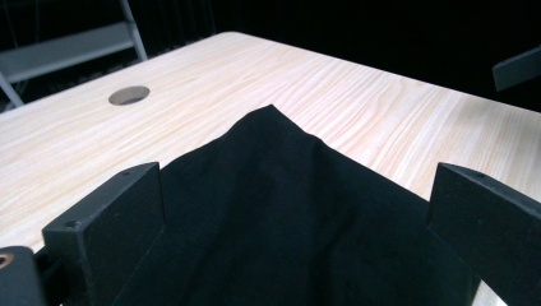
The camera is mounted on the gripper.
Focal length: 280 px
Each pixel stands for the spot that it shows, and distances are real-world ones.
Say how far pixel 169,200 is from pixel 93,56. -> 1.92 m
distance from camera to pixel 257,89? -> 0.35 m
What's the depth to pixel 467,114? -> 0.29 m
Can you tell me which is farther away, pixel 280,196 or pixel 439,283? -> Pixel 280,196
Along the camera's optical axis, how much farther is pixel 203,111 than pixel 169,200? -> 0.12 m
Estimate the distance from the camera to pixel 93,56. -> 1.70 m
